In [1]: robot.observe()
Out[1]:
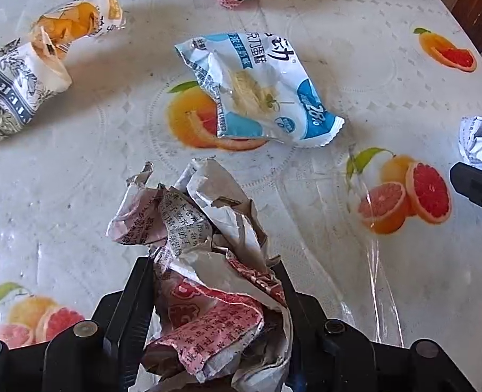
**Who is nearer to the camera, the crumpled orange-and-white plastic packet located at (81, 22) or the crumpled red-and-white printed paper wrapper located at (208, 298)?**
the crumpled red-and-white printed paper wrapper

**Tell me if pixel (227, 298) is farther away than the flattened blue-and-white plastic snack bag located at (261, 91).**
no

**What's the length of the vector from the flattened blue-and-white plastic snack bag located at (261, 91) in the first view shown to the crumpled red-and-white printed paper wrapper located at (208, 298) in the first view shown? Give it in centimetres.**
approx. 14.7 cm

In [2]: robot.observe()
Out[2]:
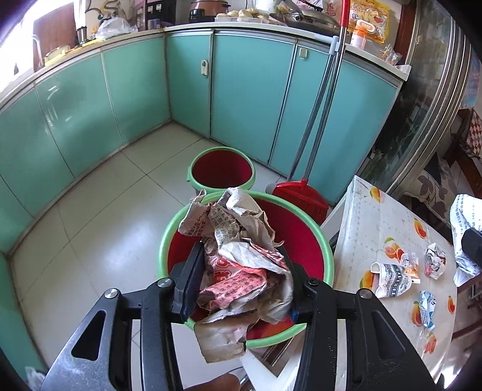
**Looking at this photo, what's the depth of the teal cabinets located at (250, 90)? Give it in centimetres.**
approx. 76.8 cm

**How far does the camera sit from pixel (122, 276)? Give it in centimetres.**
approx. 60.2 cm

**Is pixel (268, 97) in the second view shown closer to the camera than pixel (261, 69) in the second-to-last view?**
no

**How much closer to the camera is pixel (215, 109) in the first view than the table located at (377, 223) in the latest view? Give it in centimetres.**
12.5 cm

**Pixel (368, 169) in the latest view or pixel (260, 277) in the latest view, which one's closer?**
pixel (260, 277) in the latest view

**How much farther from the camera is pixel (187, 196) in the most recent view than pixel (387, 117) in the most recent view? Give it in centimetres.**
approx. 42.4 cm

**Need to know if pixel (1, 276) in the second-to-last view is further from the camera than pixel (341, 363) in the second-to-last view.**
yes

